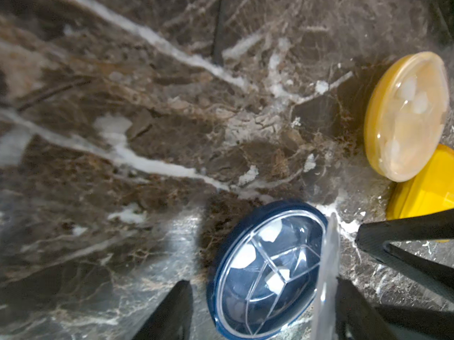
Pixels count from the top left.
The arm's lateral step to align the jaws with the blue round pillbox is 0.003m right.
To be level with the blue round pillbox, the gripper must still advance 0.030m.
